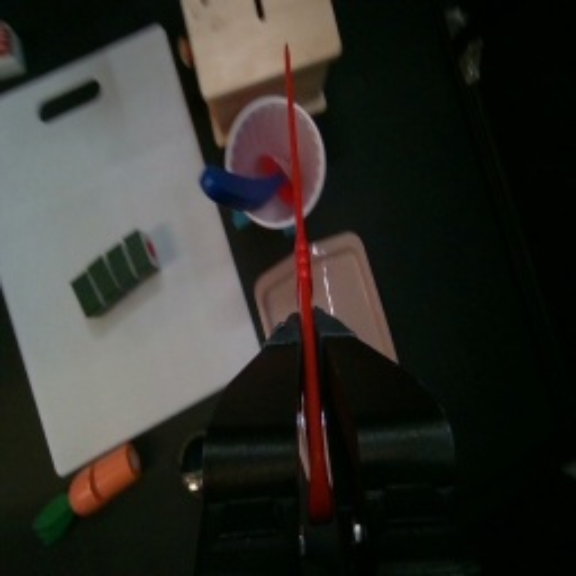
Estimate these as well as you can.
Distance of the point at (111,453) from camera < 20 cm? No.
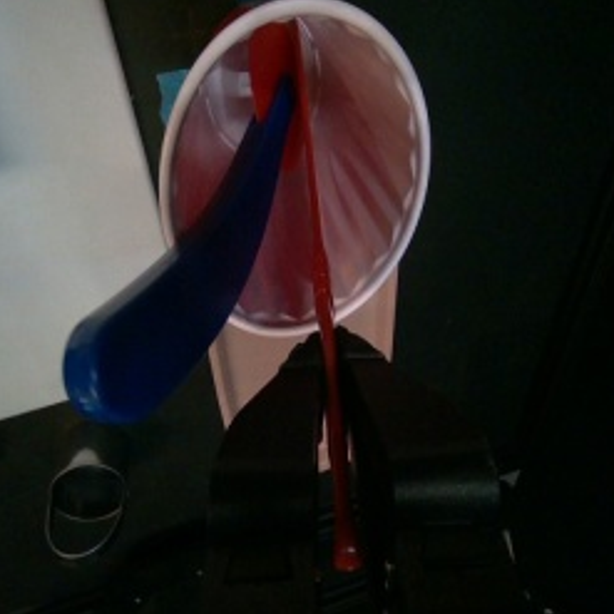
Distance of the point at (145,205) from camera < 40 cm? Yes.
